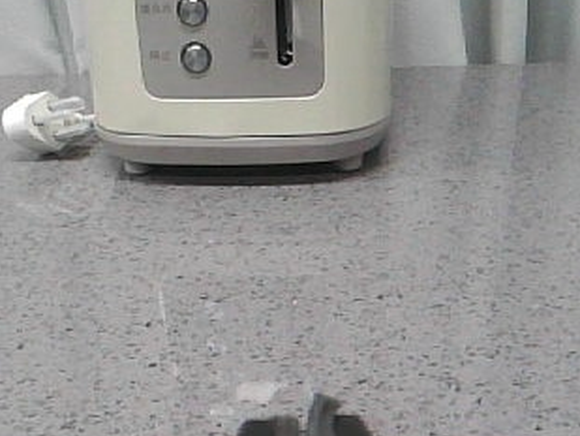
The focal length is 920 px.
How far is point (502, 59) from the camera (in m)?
0.673
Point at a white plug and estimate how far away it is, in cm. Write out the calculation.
Pixel: (42, 123)
Opposite edges: (30, 94), (62, 147)
Span in pixels = sqrt((62 - 30)^2 + (147 - 94)^2) = 62 px
True span: about 3.1 cm
Depth = focal length * true span / span in pixels = 920 * 3.1 / 62 = 46.0 cm
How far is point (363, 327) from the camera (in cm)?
31.5
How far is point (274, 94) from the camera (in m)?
0.422
